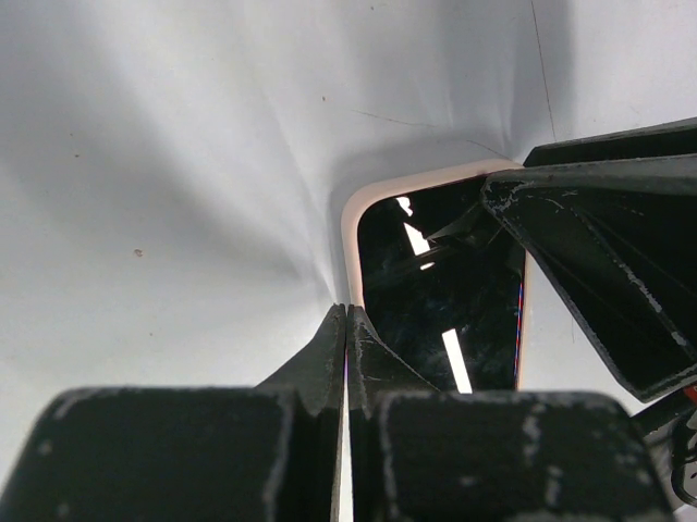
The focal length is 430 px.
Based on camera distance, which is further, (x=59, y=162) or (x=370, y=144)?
(x=370, y=144)

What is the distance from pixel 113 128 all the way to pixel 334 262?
0.081 metres

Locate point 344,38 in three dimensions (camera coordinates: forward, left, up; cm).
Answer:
(12.9, 0.1, 6.7)

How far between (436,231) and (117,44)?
0.112 meters

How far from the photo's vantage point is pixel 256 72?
124 millimetres

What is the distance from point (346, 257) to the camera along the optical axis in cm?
15.1

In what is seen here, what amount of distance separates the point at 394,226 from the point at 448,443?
0.394 feet

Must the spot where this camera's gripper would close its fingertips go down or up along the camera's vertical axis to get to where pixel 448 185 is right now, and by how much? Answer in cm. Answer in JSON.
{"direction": "up", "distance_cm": 4.4}

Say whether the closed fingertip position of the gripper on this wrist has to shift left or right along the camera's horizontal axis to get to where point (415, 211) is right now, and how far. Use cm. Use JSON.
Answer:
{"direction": "right", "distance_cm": 2.5}

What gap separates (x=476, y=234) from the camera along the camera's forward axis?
159mm

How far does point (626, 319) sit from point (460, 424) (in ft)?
0.376

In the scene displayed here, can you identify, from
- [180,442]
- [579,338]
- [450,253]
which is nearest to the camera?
[180,442]

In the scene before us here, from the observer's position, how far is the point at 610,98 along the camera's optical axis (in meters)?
0.171

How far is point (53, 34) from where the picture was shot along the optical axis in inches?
4.17

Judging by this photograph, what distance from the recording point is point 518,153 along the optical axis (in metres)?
0.166

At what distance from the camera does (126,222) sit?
12.8 cm

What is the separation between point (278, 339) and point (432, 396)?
13.4 cm

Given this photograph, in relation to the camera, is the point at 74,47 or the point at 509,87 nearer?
the point at 74,47

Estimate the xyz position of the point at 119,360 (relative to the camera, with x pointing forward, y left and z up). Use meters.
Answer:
(0.144, 0.078, -0.035)

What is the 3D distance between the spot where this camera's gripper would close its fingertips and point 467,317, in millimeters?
56

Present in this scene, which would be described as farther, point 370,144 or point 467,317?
point 467,317

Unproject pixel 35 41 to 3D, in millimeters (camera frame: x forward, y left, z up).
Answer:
(105, 78, 54)

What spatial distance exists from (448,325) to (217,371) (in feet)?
0.300

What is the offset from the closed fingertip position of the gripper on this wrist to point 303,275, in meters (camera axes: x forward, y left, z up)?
(0.005, 0.015, 0.012)

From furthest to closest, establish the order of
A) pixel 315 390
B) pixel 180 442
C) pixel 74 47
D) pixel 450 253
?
pixel 450 253
pixel 74 47
pixel 315 390
pixel 180 442

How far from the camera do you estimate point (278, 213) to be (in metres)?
0.143

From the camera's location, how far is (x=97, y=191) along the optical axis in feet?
0.401
